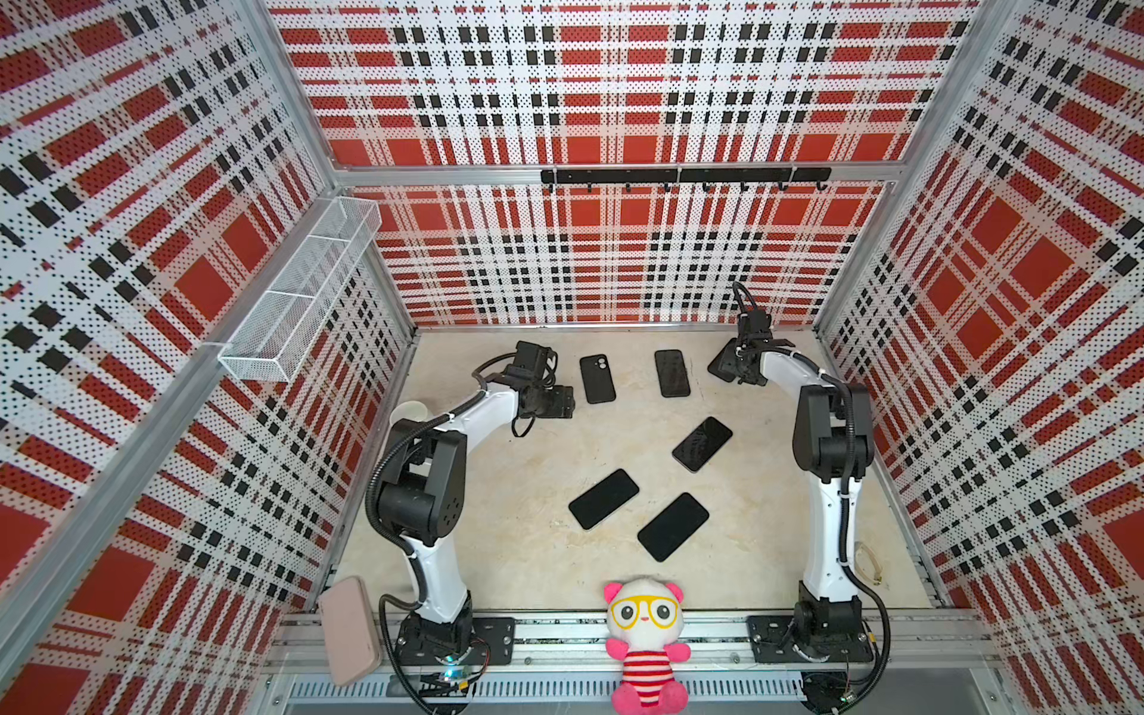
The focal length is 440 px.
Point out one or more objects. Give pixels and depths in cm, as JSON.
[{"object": "black phone", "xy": [618, 487], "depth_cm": 93.0}, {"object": "black phone case", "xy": [599, 385], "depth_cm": 110.0}, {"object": "black phone", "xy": [683, 515], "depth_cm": 89.5}, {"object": "pink panda plush toy", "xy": [644, 618], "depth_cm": 70.1}]
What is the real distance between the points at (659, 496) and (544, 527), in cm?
24.7
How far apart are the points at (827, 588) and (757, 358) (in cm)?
39.0
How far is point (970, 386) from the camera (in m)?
0.779
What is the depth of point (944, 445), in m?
0.843
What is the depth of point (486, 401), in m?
0.636
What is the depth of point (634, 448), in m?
0.991
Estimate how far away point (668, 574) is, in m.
0.822
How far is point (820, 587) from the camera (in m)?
0.647
